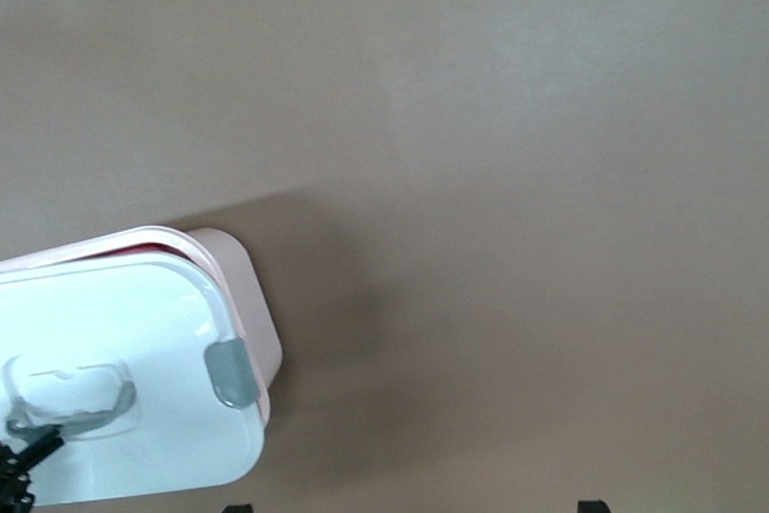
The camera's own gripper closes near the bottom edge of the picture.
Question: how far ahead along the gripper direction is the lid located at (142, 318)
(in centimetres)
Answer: around 32.3 cm

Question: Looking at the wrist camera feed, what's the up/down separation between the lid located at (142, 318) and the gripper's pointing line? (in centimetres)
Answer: 1.8 cm up

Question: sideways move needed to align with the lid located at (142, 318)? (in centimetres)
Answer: 26.2 cm left

